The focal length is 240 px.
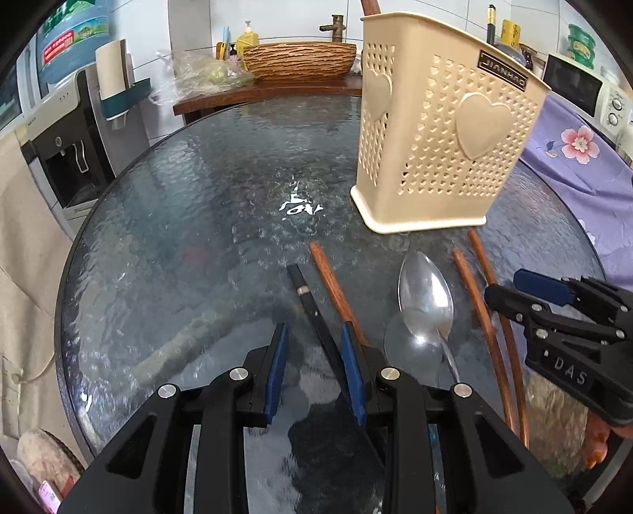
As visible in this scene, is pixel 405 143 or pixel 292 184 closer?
pixel 405 143

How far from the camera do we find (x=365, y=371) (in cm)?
7.8

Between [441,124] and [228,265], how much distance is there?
0.536ft

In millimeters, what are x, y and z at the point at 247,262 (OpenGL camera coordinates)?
(-47, 2, -162)

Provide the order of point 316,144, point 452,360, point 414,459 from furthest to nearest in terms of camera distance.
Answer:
point 316,144
point 452,360
point 414,459

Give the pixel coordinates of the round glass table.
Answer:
(166, 221)

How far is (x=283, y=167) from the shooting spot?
0.241 m

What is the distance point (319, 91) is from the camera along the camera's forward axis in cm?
55.4

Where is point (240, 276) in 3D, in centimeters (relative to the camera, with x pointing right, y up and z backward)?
(-4.9, -0.7, -15.4)

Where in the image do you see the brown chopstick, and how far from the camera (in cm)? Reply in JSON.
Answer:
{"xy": [329, 282], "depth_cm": 14.5}

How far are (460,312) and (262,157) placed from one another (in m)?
0.251

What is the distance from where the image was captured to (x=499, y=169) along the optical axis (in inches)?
5.63

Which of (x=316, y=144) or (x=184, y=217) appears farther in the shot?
(x=316, y=144)

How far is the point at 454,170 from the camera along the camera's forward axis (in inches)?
5.54

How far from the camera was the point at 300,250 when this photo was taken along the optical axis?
169 millimetres

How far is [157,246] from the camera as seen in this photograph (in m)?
0.170

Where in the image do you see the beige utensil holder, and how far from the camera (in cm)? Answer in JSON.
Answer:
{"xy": [440, 131], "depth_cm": 11.3}

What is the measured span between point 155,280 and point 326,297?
125 mm

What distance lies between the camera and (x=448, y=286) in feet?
0.500

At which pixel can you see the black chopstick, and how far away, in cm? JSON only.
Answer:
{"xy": [306, 294], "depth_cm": 14.7}
